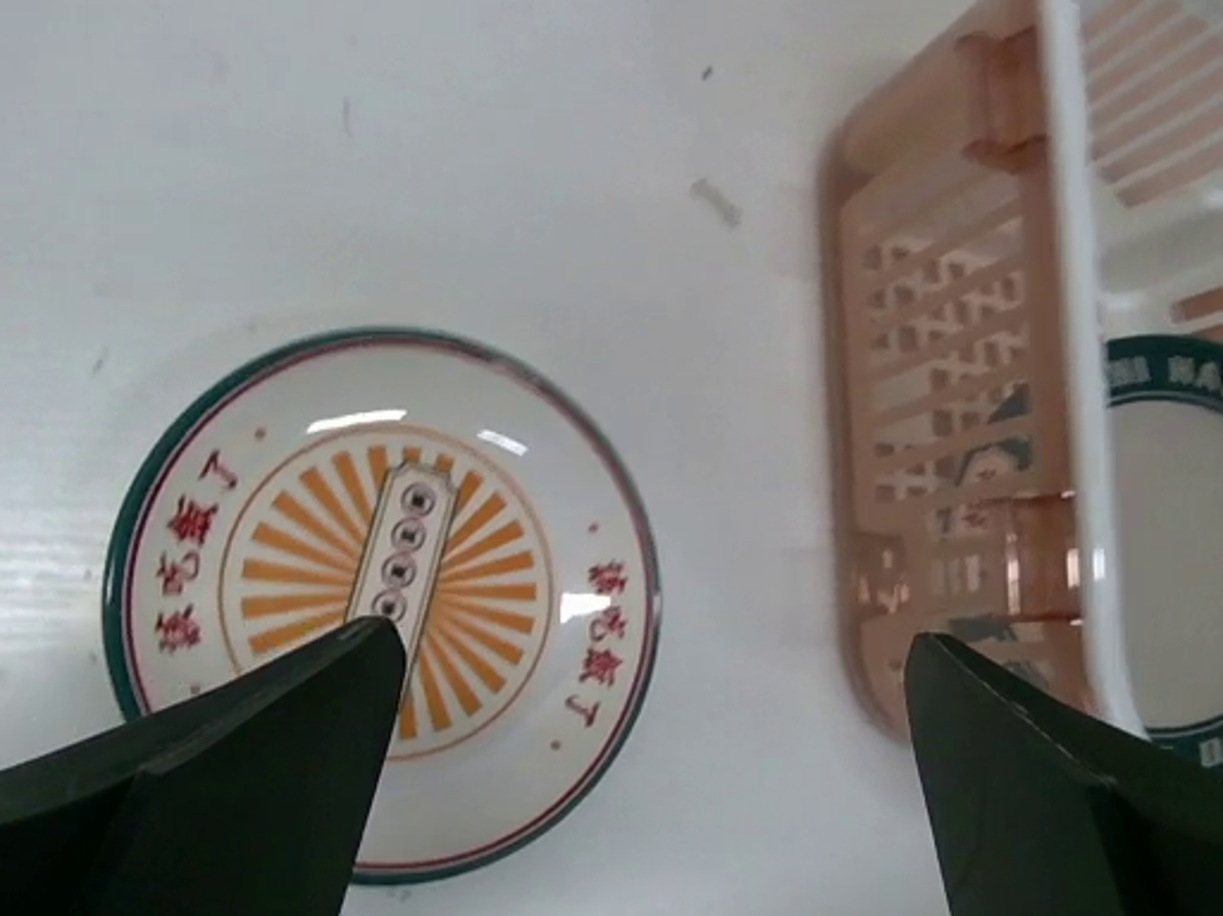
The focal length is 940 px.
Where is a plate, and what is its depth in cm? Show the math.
Position in the image: (404, 475)
Opposite edges: (166, 430), (618, 745)
Apparent span = sqrt((618 - 166)^2 + (745 - 430)^2) = 551 px
Real span: about 19.6 cm
Depth = focal length * real span / apparent span = 940 * 19.6 / 551 = 33.4 cm
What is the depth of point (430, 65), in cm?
37.8
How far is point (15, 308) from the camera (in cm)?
29.5
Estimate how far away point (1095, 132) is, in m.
0.55
